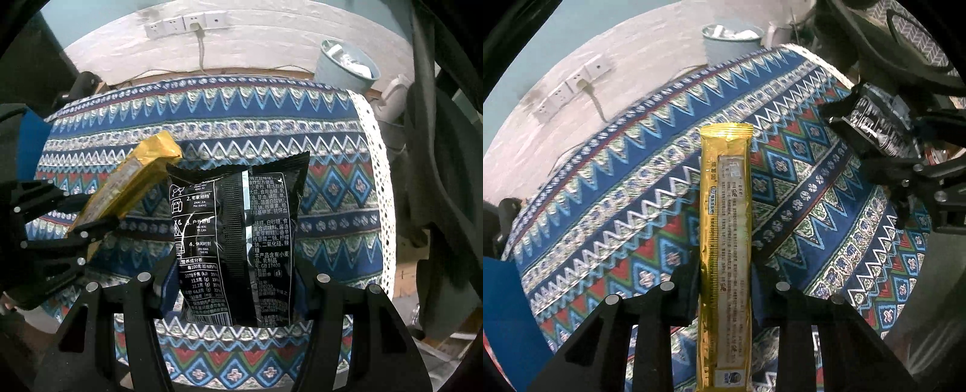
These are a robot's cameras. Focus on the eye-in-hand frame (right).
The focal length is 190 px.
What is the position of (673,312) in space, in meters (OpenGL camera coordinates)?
(-0.021, -0.045, -0.065)

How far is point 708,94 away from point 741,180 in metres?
0.156

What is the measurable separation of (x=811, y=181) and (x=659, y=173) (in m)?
0.162

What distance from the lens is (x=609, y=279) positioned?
0.486 feet

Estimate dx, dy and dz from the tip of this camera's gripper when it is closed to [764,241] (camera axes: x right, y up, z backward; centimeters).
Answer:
(3.8, -0.1, -3.6)

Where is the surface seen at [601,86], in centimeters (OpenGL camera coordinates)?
(-46.8, 44.7, -48.8)

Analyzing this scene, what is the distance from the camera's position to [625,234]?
16.5cm

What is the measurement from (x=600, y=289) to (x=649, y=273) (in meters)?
0.060

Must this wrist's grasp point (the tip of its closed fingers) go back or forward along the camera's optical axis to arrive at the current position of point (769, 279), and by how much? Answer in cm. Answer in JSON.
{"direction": "back", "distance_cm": 4.8}

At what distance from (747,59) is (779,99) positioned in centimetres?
9.2

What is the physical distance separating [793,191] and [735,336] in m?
0.146

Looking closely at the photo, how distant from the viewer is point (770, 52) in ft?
0.758

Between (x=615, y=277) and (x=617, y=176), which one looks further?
(x=617, y=176)

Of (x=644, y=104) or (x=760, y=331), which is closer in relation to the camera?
(x=760, y=331)

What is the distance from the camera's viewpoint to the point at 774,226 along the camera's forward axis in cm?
17.1

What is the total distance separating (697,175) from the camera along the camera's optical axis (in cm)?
18.7

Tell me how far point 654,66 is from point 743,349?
876mm

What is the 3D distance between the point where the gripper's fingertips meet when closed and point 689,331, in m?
0.086

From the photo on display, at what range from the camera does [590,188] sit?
172 mm

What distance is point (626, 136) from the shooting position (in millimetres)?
184

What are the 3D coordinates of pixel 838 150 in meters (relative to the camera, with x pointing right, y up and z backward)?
(0.144, 0.067, -0.194)

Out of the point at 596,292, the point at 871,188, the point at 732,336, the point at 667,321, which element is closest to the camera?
the point at 667,321

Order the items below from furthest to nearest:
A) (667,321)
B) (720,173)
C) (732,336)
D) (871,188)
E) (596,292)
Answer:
1. (871,188)
2. (596,292)
3. (720,173)
4. (732,336)
5. (667,321)

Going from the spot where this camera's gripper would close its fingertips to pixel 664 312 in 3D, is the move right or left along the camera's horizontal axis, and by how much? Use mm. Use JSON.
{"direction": "left", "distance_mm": 24}

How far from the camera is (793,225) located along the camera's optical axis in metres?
0.171

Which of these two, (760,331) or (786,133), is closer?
(760,331)

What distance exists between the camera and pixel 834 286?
5.58 inches
